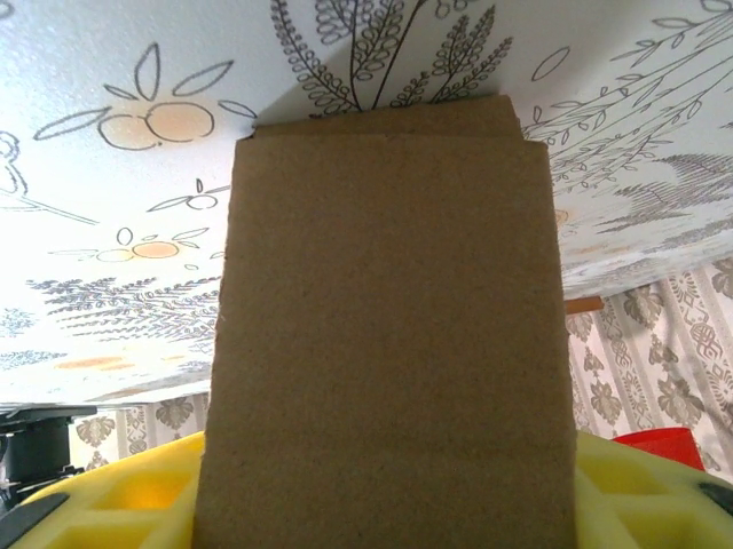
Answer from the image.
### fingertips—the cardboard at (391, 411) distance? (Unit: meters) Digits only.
0.033

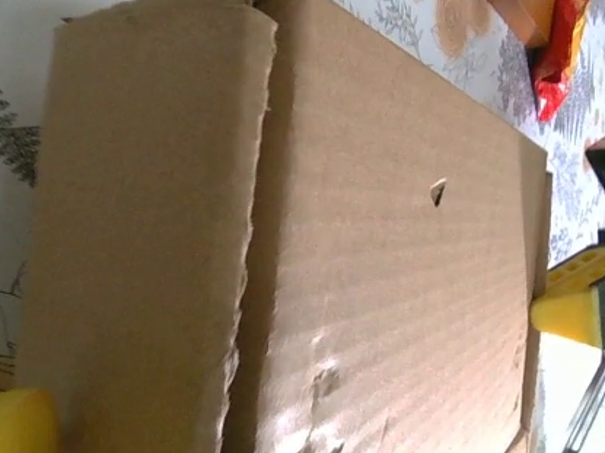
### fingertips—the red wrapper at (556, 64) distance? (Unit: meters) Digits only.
0.389

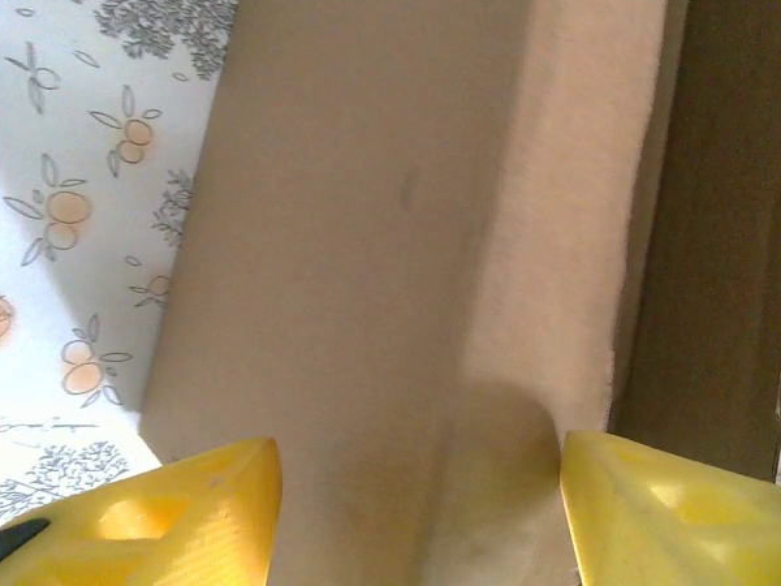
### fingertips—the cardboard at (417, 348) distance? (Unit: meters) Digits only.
0.021

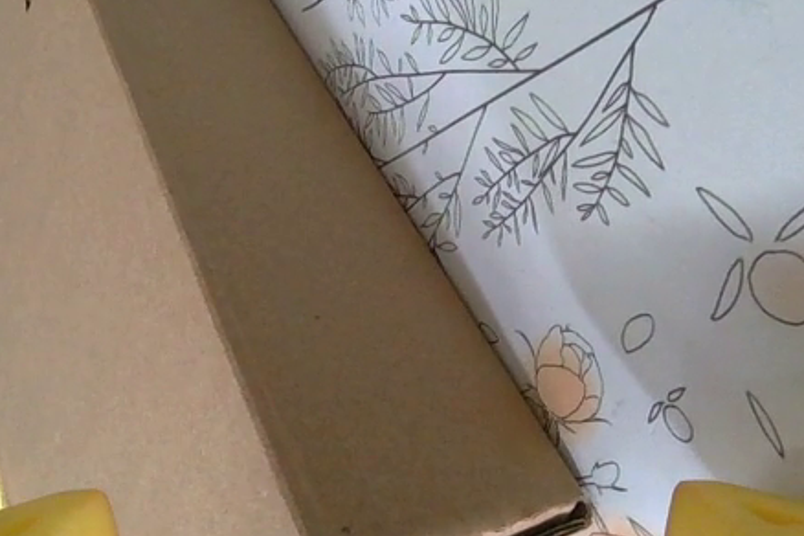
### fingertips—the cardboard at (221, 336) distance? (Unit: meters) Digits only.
0.041

